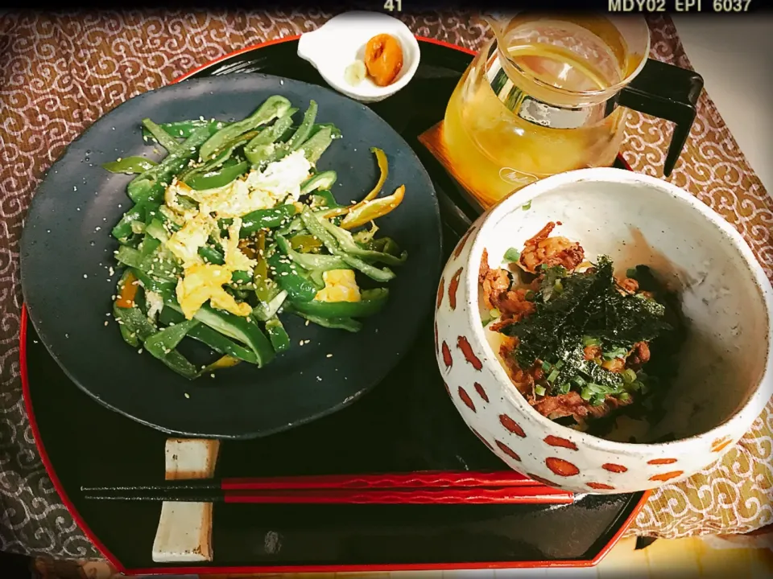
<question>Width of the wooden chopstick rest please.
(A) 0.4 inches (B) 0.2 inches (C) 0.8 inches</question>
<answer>(C) 0.8 inches</answer>
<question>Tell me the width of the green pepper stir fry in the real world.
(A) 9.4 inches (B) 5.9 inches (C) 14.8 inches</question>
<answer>(B) 5.9 inches</answer>
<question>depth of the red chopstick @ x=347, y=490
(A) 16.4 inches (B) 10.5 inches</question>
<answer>(A) 16.4 inches</answer>
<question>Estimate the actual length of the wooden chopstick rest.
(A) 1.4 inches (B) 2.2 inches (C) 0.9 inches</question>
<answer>(B) 2.2 inches</answer>
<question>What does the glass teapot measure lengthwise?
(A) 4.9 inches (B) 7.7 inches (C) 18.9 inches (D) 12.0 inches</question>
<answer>(A) 4.9 inches</answer>
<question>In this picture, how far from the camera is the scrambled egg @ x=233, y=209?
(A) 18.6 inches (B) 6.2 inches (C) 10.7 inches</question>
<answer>(A) 18.6 inches</answer>
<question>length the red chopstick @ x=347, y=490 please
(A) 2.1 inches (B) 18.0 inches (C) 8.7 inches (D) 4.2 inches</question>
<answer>(C) 8.7 inches</answer>
